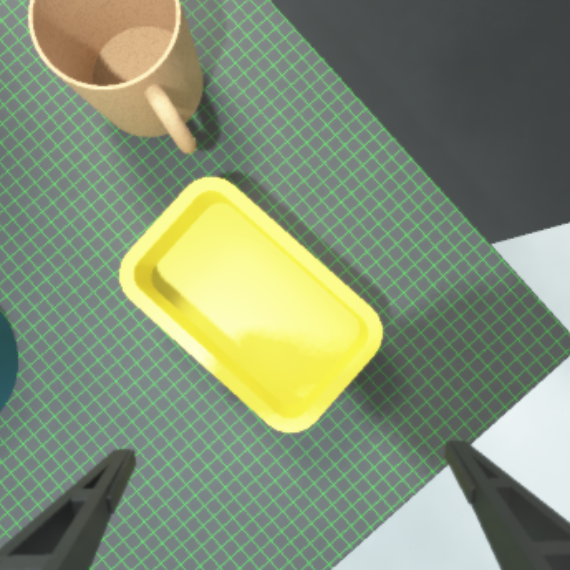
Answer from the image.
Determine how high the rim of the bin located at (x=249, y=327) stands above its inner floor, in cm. 3.3
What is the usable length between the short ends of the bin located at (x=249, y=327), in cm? 12.3
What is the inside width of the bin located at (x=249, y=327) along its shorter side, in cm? 7.0
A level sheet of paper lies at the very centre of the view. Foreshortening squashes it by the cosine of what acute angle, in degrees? 2
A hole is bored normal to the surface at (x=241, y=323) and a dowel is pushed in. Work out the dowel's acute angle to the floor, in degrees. 90
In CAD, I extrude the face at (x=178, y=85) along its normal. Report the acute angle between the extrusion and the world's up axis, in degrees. 88
